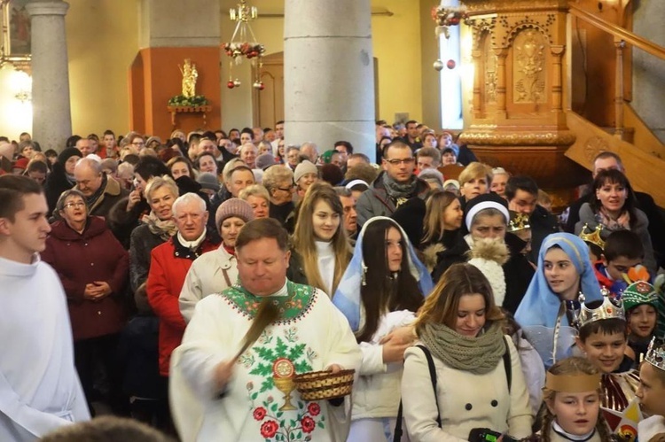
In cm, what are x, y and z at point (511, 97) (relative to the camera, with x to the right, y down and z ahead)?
(141, -97, 975)

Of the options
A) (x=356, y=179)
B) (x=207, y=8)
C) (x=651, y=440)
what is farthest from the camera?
(x=207, y=8)

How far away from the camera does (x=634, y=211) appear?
820cm

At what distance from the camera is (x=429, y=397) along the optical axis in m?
4.93

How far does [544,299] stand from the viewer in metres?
5.87

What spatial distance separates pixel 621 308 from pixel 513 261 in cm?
133

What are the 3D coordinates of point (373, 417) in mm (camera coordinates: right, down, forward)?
(187, 894, 5621)

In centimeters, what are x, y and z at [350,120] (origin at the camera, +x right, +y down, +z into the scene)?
(20, -112, 1373)

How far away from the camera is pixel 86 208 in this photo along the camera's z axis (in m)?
8.30

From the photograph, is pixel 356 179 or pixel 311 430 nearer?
pixel 311 430

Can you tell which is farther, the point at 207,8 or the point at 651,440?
the point at 207,8

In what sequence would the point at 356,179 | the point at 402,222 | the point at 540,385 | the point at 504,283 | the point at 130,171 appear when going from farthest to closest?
the point at 130,171 → the point at 356,179 → the point at 402,222 → the point at 504,283 → the point at 540,385

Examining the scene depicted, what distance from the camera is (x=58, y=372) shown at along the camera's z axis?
180 inches

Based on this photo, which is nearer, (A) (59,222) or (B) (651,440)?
(B) (651,440)

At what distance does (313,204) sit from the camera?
6.86 meters

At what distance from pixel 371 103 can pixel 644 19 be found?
13.1 ft

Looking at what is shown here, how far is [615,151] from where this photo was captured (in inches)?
389

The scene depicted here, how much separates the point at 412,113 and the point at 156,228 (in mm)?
23063

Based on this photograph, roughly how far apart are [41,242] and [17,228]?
113mm

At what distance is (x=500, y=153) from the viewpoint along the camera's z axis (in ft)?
32.1

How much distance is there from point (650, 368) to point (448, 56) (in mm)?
23973

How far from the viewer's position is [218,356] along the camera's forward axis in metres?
4.45

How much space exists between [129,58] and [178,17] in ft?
11.0
